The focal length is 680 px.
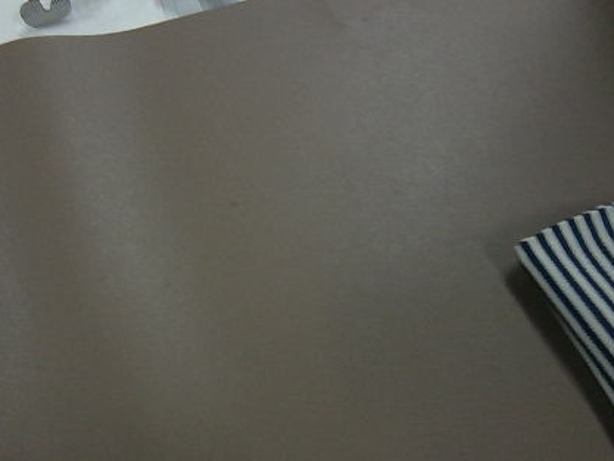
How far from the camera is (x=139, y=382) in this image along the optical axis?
256 millimetres

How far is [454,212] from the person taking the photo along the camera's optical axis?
29.4cm

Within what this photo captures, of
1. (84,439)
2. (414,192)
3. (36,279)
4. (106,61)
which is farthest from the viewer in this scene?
(106,61)

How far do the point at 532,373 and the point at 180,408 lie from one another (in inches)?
5.21

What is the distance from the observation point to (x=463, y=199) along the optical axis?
297mm

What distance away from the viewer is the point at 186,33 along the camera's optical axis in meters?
0.343

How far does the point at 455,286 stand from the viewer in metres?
0.277

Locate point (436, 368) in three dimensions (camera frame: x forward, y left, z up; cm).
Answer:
(26.0, -4.9, -5.2)

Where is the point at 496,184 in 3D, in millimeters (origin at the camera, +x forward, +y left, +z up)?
(302, -83, 20)

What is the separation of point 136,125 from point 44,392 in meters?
0.126

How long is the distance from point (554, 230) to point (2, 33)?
0.401 m

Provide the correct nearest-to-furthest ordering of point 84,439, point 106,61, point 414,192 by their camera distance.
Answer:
point 84,439 → point 414,192 → point 106,61

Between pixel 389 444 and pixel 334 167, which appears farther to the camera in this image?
pixel 334 167

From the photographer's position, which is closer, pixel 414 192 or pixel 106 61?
pixel 414 192

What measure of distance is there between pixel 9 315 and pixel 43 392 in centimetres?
3.6

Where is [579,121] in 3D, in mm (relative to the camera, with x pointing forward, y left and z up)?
(319, -125, 50)

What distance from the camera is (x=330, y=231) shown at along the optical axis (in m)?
0.289

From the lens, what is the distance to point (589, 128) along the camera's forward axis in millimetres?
317

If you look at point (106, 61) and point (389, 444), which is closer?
point (389, 444)

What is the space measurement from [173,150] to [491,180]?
0.142m

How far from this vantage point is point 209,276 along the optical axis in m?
0.278

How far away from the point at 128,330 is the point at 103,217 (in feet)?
0.177

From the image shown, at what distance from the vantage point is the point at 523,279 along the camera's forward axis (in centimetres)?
27.9
